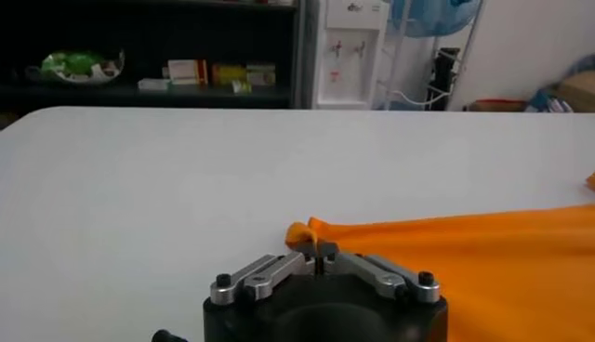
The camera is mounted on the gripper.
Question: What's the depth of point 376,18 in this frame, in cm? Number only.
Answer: 121.5

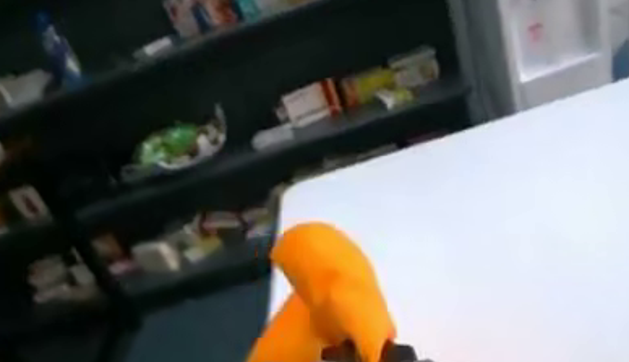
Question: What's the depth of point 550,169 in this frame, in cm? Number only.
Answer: 49.4

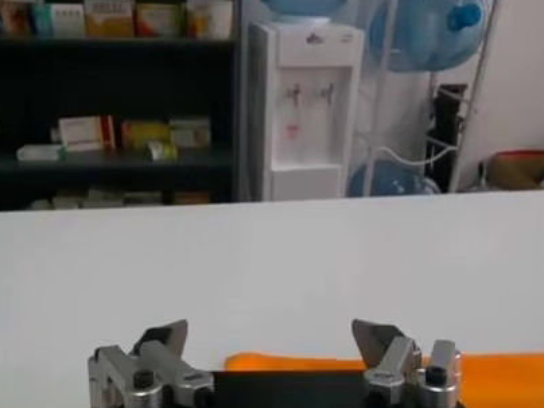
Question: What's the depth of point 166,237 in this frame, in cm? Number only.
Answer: 39.3

